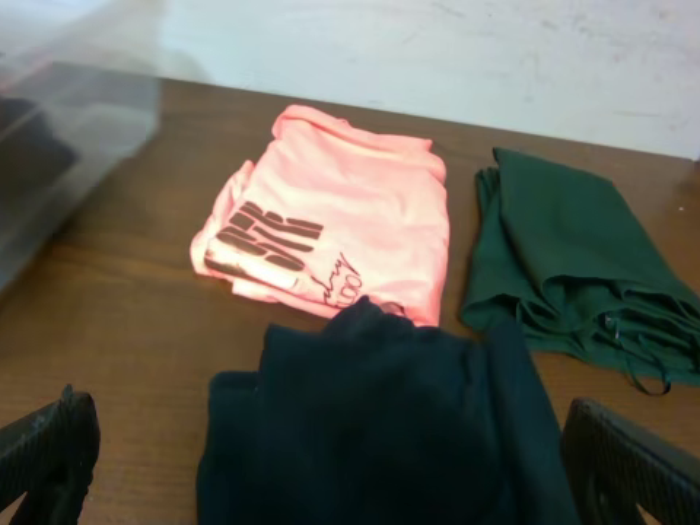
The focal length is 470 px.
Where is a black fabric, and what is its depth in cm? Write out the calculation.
Location: (385, 428)
Edges: (210, 411), (551, 411)
Size in the image = 551 − 210 = 341 px
True size ≈ 17.6 cm
Depth = focal length × true size ÷ size in the image = 470 × 17.6 ÷ 341 = 24.3 cm
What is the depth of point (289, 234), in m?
0.345
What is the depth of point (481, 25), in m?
0.538
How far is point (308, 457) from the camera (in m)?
0.226
